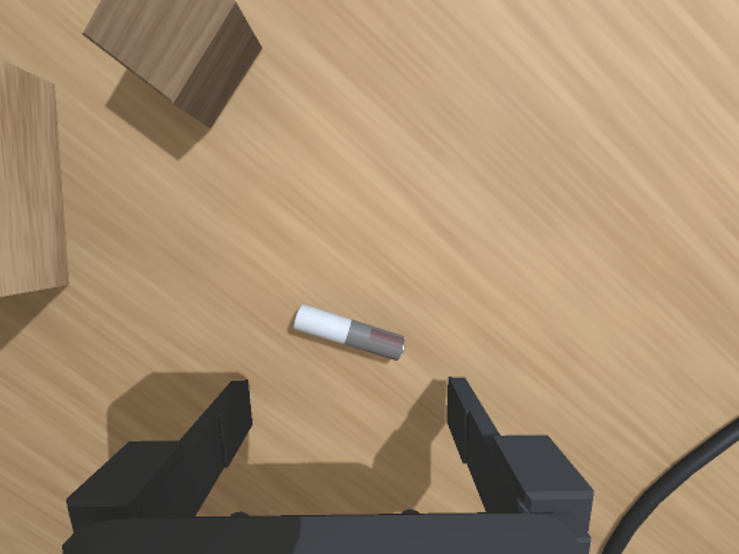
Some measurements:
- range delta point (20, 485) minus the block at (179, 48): 4.9 cm.
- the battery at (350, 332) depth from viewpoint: 11.3 cm.
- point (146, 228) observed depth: 11.7 cm.
